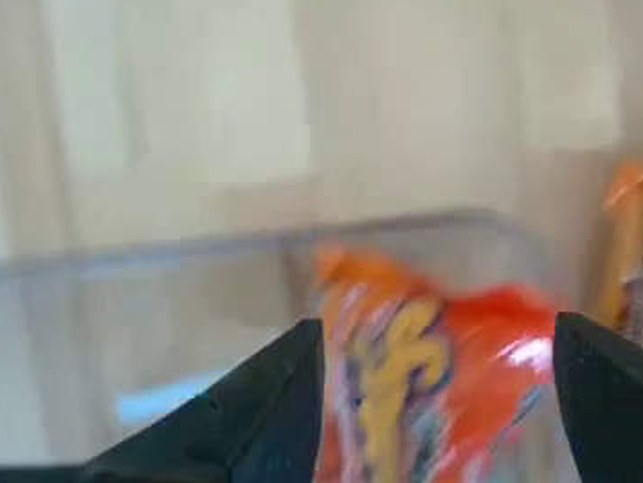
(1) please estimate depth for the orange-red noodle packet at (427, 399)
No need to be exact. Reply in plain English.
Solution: Somewhere near 18 cm.
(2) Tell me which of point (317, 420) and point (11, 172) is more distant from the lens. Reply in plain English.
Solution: Point (11, 172) is farther.
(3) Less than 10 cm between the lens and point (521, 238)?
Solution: nope
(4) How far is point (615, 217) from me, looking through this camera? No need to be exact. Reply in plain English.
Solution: Point (615, 217) sits about 24 cm away.
